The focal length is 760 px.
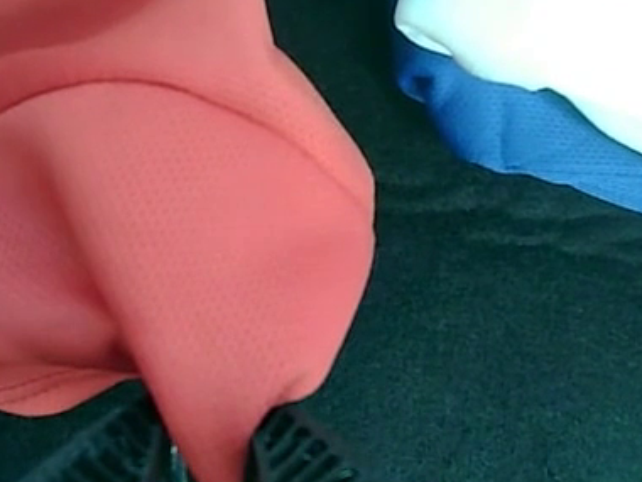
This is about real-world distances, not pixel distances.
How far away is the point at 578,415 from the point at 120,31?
0.142 metres

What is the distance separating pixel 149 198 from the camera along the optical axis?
0.120 m

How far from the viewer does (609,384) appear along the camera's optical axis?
0.196m

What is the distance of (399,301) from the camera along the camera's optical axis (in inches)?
7.40

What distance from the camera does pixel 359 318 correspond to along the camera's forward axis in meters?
0.186

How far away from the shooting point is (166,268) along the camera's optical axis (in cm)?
11.9

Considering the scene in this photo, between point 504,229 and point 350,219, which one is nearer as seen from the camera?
point 350,219

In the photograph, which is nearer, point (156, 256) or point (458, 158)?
point (156, 256)

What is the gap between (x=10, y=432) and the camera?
17.1 cm

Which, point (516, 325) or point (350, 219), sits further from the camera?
point (516, 325)

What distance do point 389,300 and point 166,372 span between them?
3.19 inches

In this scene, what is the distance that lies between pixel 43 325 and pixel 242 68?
55mm

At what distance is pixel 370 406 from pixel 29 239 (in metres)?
0.094

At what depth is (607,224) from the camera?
0.199 meters

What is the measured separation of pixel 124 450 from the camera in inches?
4.28

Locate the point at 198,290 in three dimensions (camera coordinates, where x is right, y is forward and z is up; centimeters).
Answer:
(-2.0, 12.1, -0.8)

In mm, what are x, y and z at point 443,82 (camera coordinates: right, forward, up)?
(26, 168, 34)

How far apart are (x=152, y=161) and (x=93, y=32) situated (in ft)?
0.095

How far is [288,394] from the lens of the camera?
0.408 ft

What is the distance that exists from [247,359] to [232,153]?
0.034 m

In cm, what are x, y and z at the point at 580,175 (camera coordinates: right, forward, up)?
(5.7, 17.3, 1.4)
